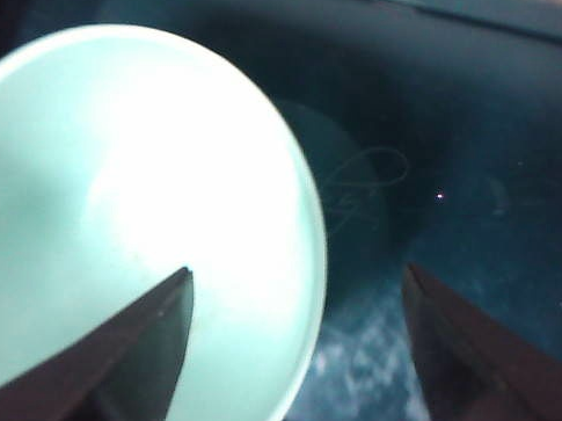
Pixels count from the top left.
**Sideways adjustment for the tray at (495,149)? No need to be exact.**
right by 6 centimetres

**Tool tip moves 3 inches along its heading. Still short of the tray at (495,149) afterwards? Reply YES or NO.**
NO

